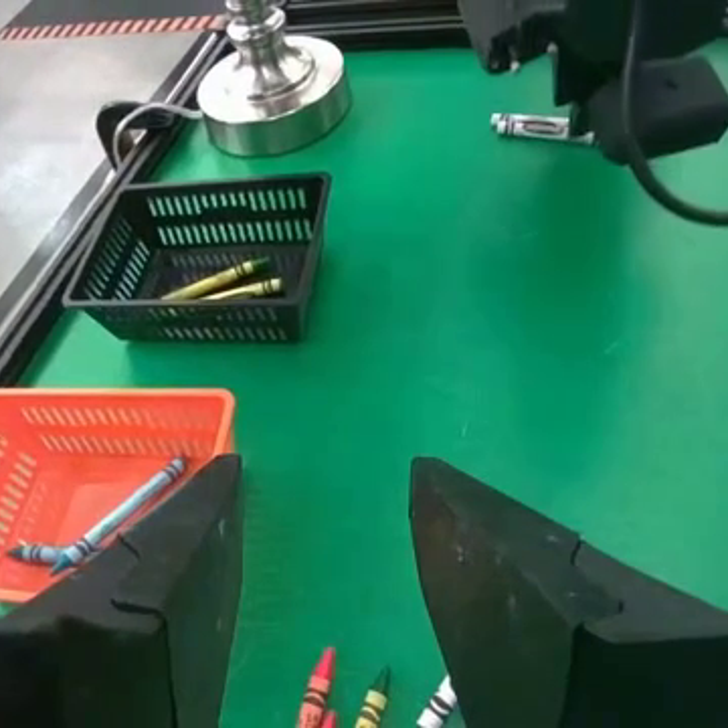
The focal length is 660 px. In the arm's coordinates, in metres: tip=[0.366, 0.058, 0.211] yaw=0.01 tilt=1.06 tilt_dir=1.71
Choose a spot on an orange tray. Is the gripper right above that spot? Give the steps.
Orange tray: at (21, 486)
Going straight down, the gripper lands: below the image
Error right in the image ≈ -0.206 m
Error up in the image ≈ 0.139 m
Image right, in the arm's axes = (cos(yaw), sin(yaw)) = (cos(0.01), sin(0.01)) = (1.000, 0.010)
Image up, in the arm's axes = (-sin(yaw), cos(yaw)) = (-0.010, 1.000)
Move = error right × image right + error up × image up = -0.206 × (1.000, 0.010) + 0.139 × (-0.010, 1.000) = (-0.207, 0.137) m
Target = tip + move = (0.366, 0.058) + (-0.207, 0.137) = (0.159, 0.195) m
Length of the move = √((-0.207)² + 0.137²) = 0.248 m
Lined up (within 0.02 m)? 0.248 ≥ 0.02, so no
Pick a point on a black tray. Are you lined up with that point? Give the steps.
Black tray: at (203, 255)
Going straight down, the gripper lands: below the image
Error right in the image ≈ -0.106 m
Error up in the image ≈ 0.318 m
Image right, in the arm's axes = (cos(yaw), sin(yaw)) = (cos(0.01), sin(0.01)) = (1.000, 0.010)
Image up, in the arm's axes = (-sin(yaw), cos(yaw)) = (-0.010, 1.000)
Move = error right × image right + error up × image up = -0.106 × (1.000, 0.010) + 0.318 × (-0.010, 1.000) = (-0.109, 0.317) m
Target = tip + move = (0.366, 0.058) + (-0.109, 0.317) = (0.257, 0.375) m
Length of the move = √((-0.109)² + 0.317²) = 0.335 m
Lined up (within 0.02 m)? 0.335 ≥ 0.02, so no
